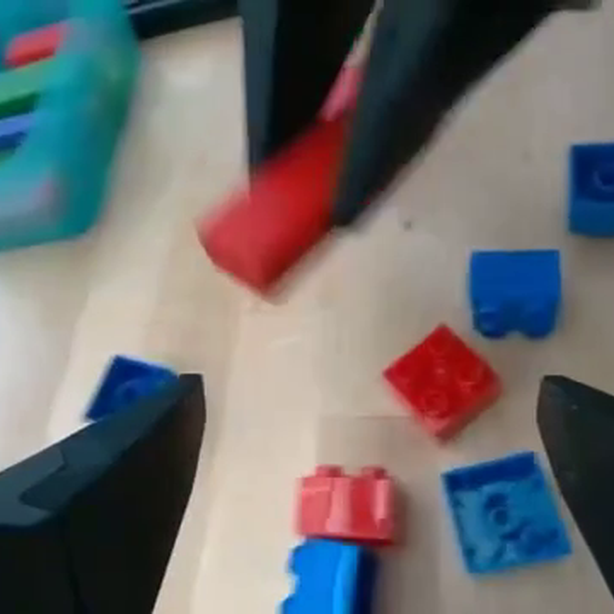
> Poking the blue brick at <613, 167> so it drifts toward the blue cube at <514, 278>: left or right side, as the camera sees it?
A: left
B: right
B
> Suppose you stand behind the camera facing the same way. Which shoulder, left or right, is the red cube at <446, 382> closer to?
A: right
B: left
A
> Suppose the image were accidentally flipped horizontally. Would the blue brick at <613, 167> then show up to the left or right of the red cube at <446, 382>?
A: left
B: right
A
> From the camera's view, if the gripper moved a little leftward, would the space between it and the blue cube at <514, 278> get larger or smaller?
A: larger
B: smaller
A
